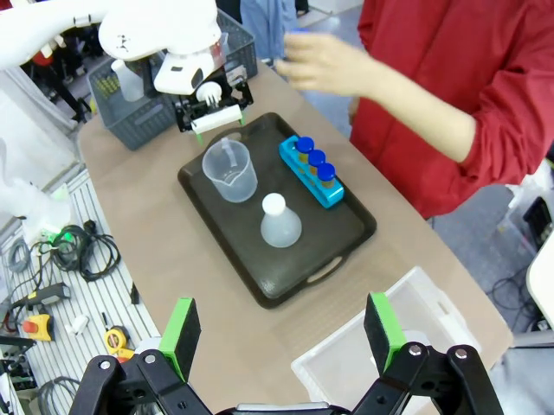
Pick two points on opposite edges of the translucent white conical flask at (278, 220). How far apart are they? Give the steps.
True size ≈ 7.1 cm
Edge pixels: (262, 220), (299, 220)
Apparent size = 299 − 262 = 37 px
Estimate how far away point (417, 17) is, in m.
0.435
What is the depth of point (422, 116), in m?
0.405
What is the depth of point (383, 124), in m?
0.651
